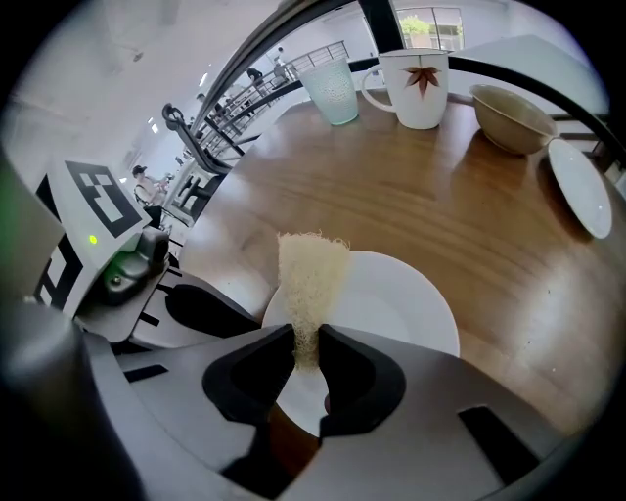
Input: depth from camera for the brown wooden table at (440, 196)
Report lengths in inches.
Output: 4.0 in.
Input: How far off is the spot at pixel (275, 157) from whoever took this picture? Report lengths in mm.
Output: 257 mm.
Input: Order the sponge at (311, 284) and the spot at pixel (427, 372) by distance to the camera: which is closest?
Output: The spot at pixel (427, 372).
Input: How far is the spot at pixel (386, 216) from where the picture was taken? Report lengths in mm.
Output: 121 mm.
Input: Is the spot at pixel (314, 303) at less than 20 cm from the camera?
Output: Yep.
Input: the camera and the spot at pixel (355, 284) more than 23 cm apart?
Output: Nope.
